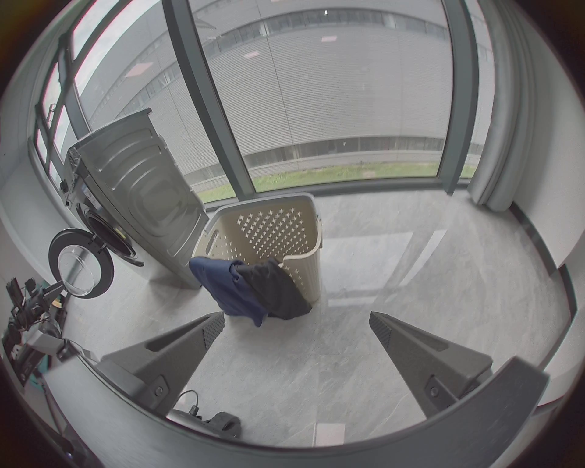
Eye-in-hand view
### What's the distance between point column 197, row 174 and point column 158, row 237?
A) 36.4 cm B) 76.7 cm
B

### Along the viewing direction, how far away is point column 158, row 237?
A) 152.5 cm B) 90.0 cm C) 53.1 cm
C

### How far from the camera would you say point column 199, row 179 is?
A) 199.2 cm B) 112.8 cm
B

